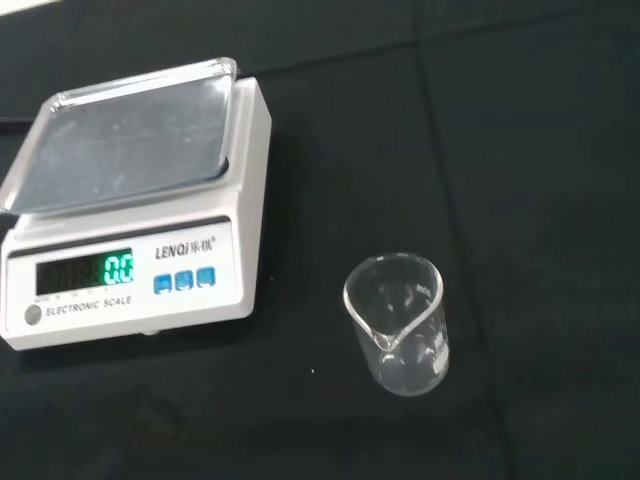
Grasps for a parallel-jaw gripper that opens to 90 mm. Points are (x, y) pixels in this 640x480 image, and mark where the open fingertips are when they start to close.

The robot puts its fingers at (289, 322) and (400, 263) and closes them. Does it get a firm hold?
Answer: No

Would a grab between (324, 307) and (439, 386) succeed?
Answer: Yes

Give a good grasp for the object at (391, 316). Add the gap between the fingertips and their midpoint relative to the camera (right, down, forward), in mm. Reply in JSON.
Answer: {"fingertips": [[336, 332], [465, 306]], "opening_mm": 74, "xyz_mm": [44, 45, 346]}

